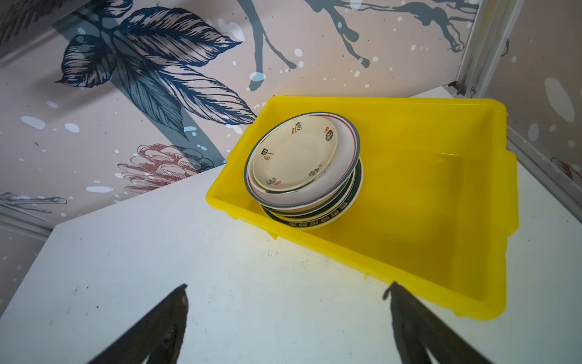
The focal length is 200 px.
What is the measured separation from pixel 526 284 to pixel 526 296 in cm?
1.3

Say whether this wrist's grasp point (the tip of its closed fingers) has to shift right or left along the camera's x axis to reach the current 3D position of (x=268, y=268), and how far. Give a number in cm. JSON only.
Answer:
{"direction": "left", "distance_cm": 3.5}

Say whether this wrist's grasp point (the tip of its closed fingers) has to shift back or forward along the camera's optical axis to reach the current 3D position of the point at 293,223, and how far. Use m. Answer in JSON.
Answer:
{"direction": "forward", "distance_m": 0.210}

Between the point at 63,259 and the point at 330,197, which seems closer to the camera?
the point at 330,197

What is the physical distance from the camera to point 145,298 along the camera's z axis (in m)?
0.387

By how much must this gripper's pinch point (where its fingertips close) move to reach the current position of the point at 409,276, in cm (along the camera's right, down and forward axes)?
(11.0, 3.3, 9.4)

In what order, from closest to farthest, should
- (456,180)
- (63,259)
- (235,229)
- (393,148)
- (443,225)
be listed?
1. (443,225)
2. (456,180)
3. (393,148)
4. (235,229)
5. (63,259)

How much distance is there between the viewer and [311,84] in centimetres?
42.0

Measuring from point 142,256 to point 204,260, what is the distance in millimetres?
171

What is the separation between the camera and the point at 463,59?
0.401 meters

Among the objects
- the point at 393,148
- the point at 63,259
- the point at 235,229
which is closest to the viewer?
the point at 393,148

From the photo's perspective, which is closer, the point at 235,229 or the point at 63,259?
the point at 235,229

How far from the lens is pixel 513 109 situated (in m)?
0.362

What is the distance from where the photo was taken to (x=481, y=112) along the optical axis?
0.854ft

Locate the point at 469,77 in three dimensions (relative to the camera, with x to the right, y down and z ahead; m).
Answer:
(0.360, -0.189, 0.407)

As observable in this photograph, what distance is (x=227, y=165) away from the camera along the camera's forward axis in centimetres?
36.0

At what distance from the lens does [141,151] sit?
493 mm

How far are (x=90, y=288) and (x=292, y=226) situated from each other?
19.14 inches

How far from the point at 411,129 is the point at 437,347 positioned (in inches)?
12.84

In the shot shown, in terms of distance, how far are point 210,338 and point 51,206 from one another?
2.134 ft

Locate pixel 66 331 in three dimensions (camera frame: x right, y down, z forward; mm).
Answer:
(-442, 281, 405)

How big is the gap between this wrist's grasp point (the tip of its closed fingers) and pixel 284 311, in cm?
24.1

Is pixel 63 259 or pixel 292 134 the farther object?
pixel 63 259

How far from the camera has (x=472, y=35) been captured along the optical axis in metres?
0.367

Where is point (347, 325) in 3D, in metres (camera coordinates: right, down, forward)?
(0.076, 0.178, 0.266)

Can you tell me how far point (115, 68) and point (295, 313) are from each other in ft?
1.598

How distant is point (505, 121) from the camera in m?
0.238
